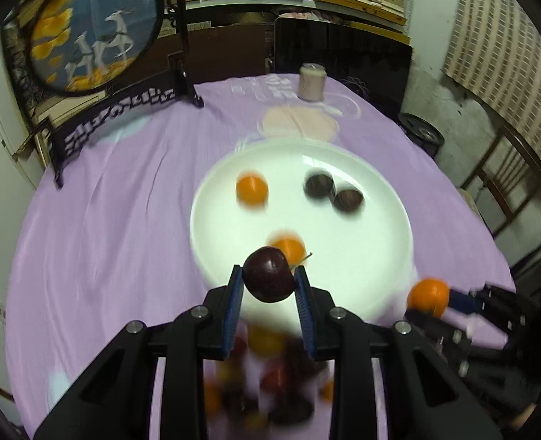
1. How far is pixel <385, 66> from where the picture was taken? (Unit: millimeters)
1113 millimeters
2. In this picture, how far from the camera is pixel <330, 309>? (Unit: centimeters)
8.1 centimeters
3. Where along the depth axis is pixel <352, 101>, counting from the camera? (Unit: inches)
18.9 inches
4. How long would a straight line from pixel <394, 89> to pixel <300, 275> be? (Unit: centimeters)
163.3 centimeters
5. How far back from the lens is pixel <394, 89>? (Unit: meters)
1.146 meters
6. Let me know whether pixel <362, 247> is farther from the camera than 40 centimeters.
nope
